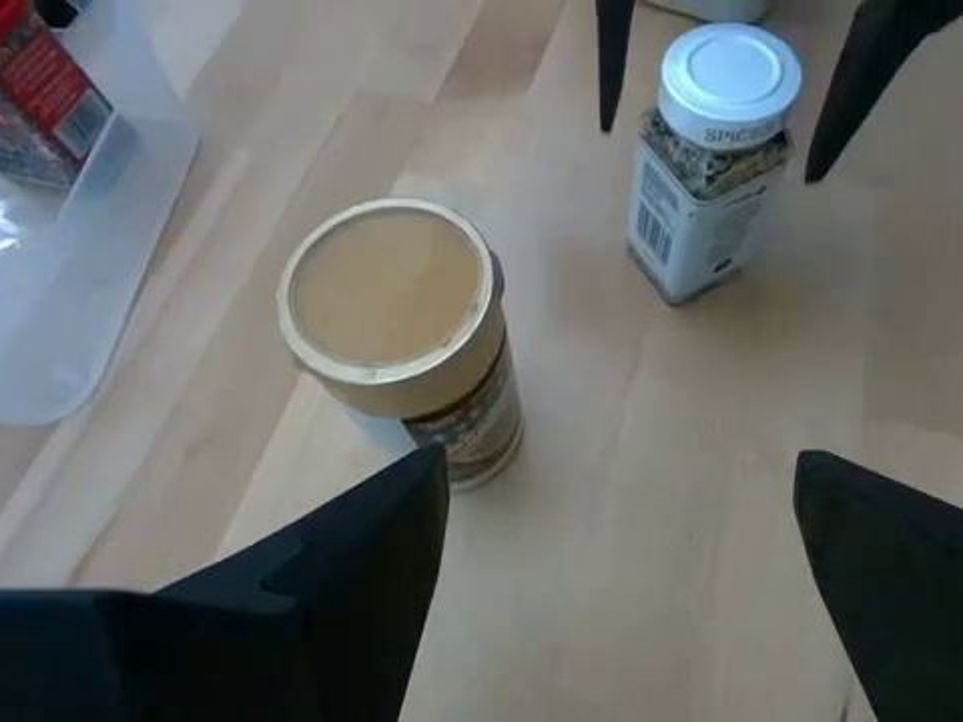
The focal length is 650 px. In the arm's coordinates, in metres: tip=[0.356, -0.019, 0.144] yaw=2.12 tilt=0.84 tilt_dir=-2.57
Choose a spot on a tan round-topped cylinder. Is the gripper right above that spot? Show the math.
Tan round-topped cylinder: pixel (392, 319)
Going straight down, the gripper lands at: (589, 609)
Gap right in the image ≈ -0.052 m
Gap up in the image ≈ 0.057 m
Image right, in the arm's axes = (cos(yaw), sin(yaw)) = (cos(2.12), sin(2.12)) = (-0.522, 0.853)
Image up, in the arm's axes = (-sin(yaw), cos(yaw)) = (-0.853, -0.522)
Move = gap right × image right + gap up × image up = -0.052 × (-0.522, 0.853) + 0.057 × (-0.853, -0.522) = (-0.021, -0.074) m
Goal = tip + move = (0.356, -0.019) + (-0.021, -0.074) = (0.335, -0.093) m
Length of the move = √((-0.021)² + (-0.074)²) = 0.077 m
Lined up (within 0.02 m)? 0.077 ≥ 0.02, so no
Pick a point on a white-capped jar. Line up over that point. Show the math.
White-capped jar: pixel (713, 151)
Going straight down, the gripper lands at: (589, 609)
Gap right in the image ≈ 0.043 m
Gap up in the image ≈ 0.127 m
Image right, in the arm's axes = (cos(yaw), sin(yaw)) = (cos(2.12), sin(2.12)) = (-0.522, 0.853)
Image up, in the arm's axes = (-sin(yaw), cos(yaw)) = (-0.853, -0.522)
Move = gap right × image right + gap up × image up = 0.043 × (-0.522, 0.853) + 0.127 × (-0.853, -0.522) = (-0.131, -0.030) m
Goal = tip + move = (0.356, -0.019) + (-0.131, -0.030) = (0.225, -0.049) m
Length of the move = √((-0.131)² + (-0.030)²) = 0.134 m
Lined up before moving (within 0.02 m)? 0.134 ≥ 0.02, so no
